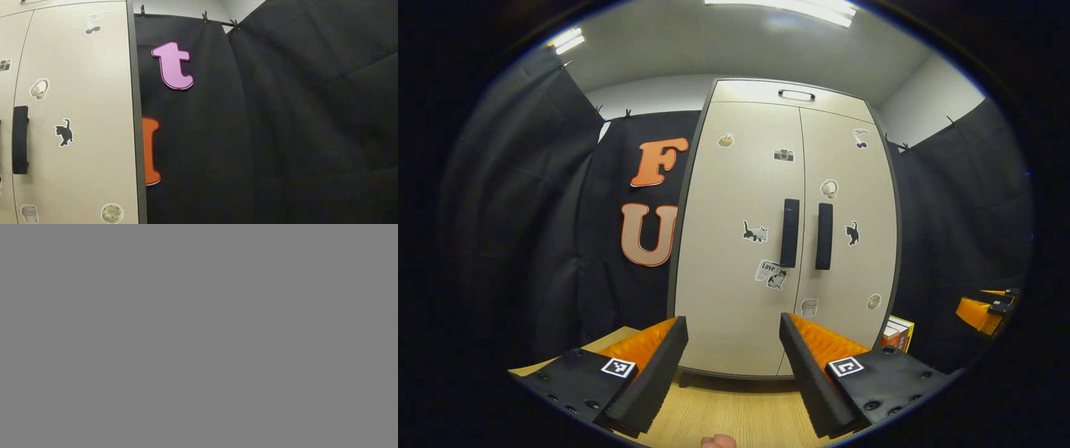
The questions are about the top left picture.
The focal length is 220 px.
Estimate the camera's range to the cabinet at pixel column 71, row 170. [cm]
I'd estimate 32.6 cm.

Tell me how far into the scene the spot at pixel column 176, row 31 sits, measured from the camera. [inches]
Depth: 44.0 in.

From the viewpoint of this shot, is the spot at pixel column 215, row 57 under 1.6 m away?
Yep

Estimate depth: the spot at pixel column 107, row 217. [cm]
Roughly 32.8 cm.

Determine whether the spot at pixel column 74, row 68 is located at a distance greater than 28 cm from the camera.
Yep

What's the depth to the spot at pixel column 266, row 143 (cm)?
Close to 96.2 cm.

